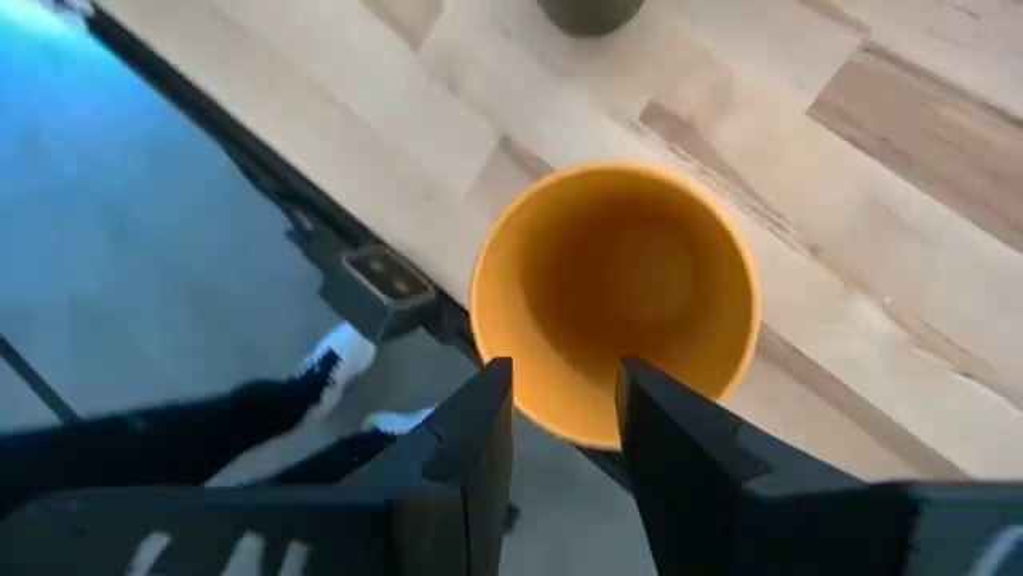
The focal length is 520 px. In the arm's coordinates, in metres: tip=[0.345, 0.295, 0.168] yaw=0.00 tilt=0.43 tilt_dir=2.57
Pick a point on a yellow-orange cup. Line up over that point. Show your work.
Yellow-orange cup: pixel (613, 277)
Where the gripper would land: (662, 286)
Gap right in the picture ≈ -0.026 m
Gap up in the picture ≈ 0.004 m
Picture right, in the arm's axes = (cos(yaw), sin(yaw)) = (cos(0.00), sin(0.00)) = (1.000, 0.000)
Picture up, in the arm's axes = (-sin(yaw), cos(yaw)) = (0.000, 1.000)
Move = gap right × picture right + gap up × picture up = -0.026 × (1.000, 0.000) + 0.004 × (0.000, 1.000) = (-0.026, 0.004) m
Goal = tip + move = (0.345, 0.295) + (-0.026, 0.004) = (0.319, 0.299) m
Length of the move = √((-0.026)² + 0.004²) = 0.026 m
Lined up before moving (within 0.02 m)? 0.026 ≥ 0.02, so no
